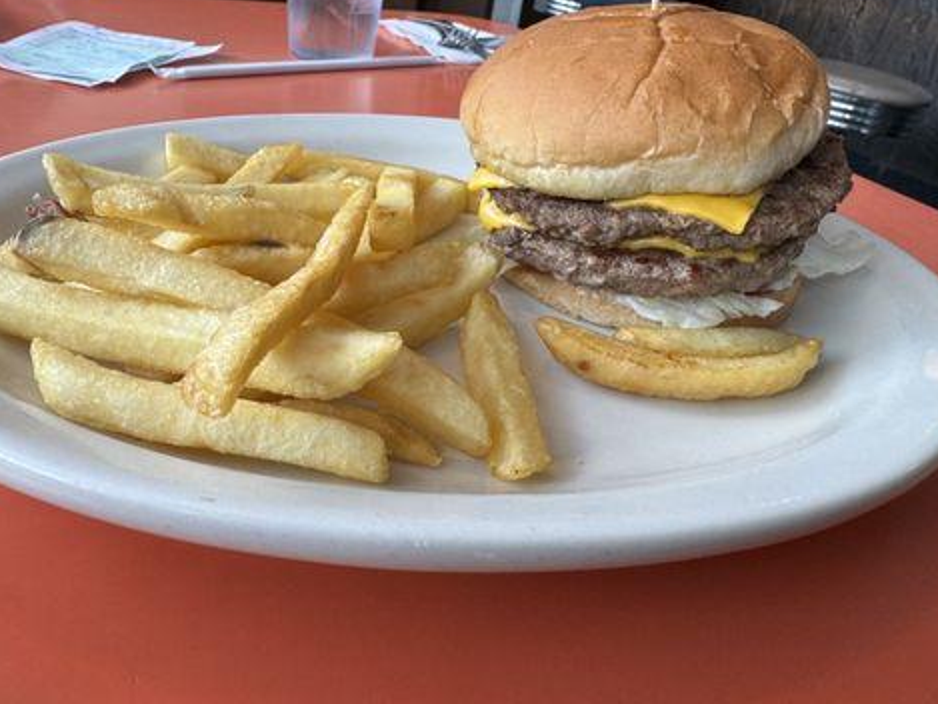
**How long is the top bun at pixel (645, 105), as best you can tell?**
Approximately 4.5 inches

**How long is the beef patty at pixel (765, 225), as best you can tell?**
Approximately 4.4 inches

**How much distance lies between the french fry at pixel (163, 331) and the yellow cheese at pixel (665, 203), point to point?**
Approximately 6.3 inches

**Can you tell how far the top bun at pixel (645, 105) is from the camera?**
Approximately 13.1 inches

